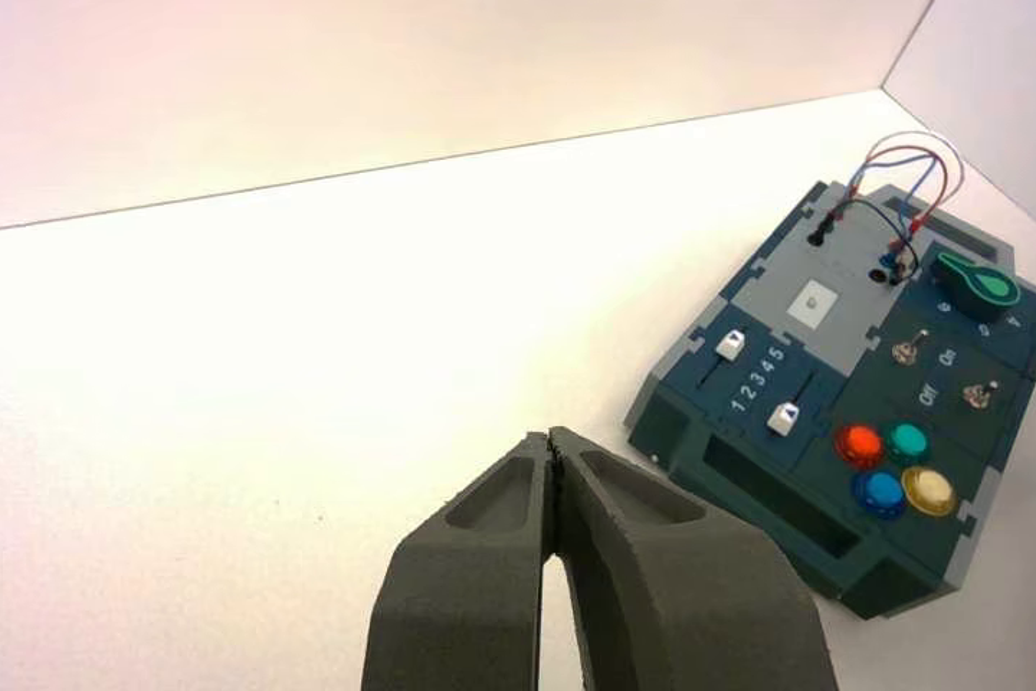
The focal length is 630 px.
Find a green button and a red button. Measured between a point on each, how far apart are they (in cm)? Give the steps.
Green button: at (907, 441), depth ~ 40.0 cm
Red button: at (858, 444), depth ~ 39.6 cm
Difference in the image plane ~ 3.4 cm
Depth difference = 40.0 - 39.6 = 0.4 cm
Total distance = sqrt(difference in the image plane**2 + depth difference**2) = sqrt(3.4**2 + 0.4**2) = 3.4 cm
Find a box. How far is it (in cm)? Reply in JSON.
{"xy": [748, 490], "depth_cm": 40.2}
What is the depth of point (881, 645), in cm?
41.3
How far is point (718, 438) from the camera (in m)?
0.40
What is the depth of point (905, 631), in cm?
42.0
